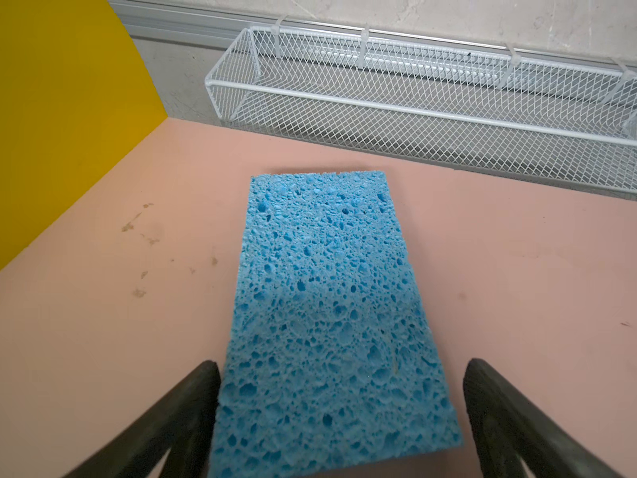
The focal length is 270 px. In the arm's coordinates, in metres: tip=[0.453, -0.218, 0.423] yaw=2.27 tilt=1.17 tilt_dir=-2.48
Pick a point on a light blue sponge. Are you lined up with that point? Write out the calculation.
Light blue sponge: at (330, 315)
Spot straight below the gripper: (341, 381)
Offset right in the picture ≈ -0.004 m
Offset up in the picture ≈ 0.017 m
Picture right, in the arm's axes = (cos(yaw), sin(yaw)) = (cos(2.27), sin(2.27)) = (-0.644, 0.765)
Picture up, in the arm's axes = (-sin(yaw), cos(yaw)) = (-0.765, -0.644)
Move = offset right × picture right + offset up × picture up = -0.004 × (-0.644, 0.765) + 0.017 × (-0.765, -0.644) = (-0.010, -0.014) m
New position = tip + move = (0.453, -0.218) + (-0.010, -0.014) = (0.443, -0.232) m
Length of the move = √((-0.010)² + (-0.014)²) = 0.017 m
Lined up (within 0.02 m)? 0.017 < 0.02, so yes
